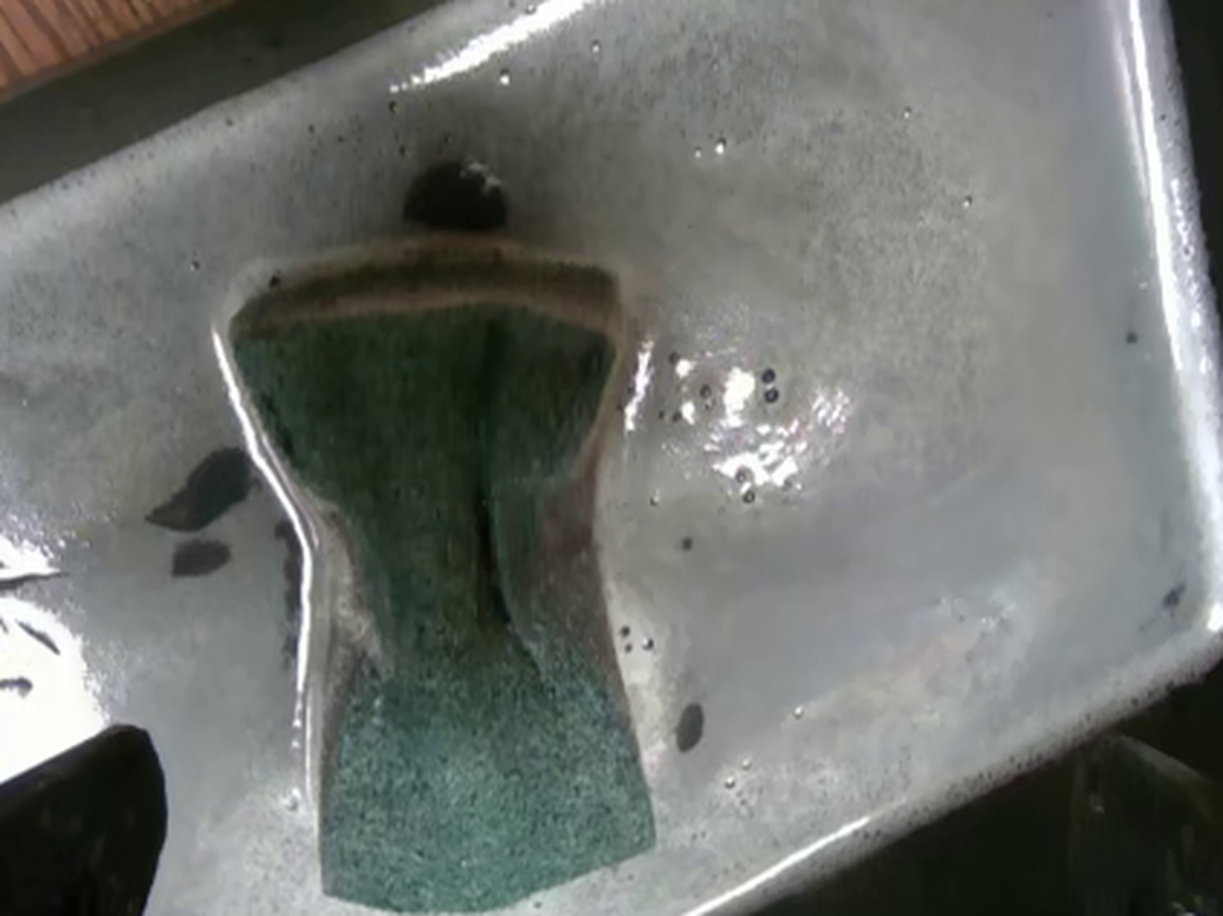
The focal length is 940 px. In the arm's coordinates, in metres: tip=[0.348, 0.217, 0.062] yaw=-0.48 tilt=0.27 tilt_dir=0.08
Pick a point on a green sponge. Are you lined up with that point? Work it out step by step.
Green sponge: pixel (458, 588)
Going straight down, the gripper lands at: (525, 540)
Gap right in the picture ≈ -0.013 m
Gap up in the picture ≈ 0.001 m
Picture right, in the arm's axes = (cos(yaw), sin(yaw)) = (cos(-0.48), sin(-0.48)) = (0.887, -0.462)
Picture up, in the arm's axes = (-sin(yaw), cos(yaw)) = (0.462, 0.887)
Move = gap right · picture right + gap up · picture up = -0.013 · (0.887, -0.462) + 0.001 · (0.462, 0.887) = (-0.011, 0.007) m
Goal = tip + move = (0.348, 0.217) + (-0.011, 0.007) = (0.337, 0.224) m
Length of the move = √((-0.011)² + 0.007²) = 0.013 m
Lined up (within 0.02 m)? 0.013 < 0.02, so yes
